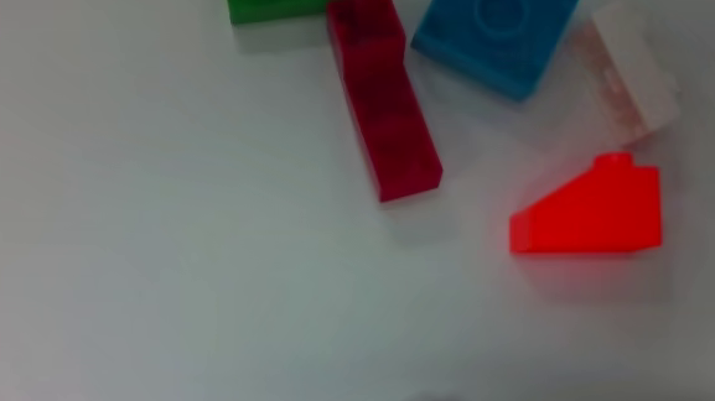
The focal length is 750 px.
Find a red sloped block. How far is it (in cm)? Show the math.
Pixel: (606, 211)
Edge pixels: (530, 205), (660, 201)
Size in pixels = sqrt((660 - 530)^2 + (205 - 201)^2) = 130 px
Physical size: about 3.0 cm
Distance from the camera = focal length * physical size / size in pixels = 750 * 3.0 / 130 = 17.3 cm
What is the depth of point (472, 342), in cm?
18.8
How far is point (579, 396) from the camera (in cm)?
18.9
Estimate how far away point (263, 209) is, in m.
0.187
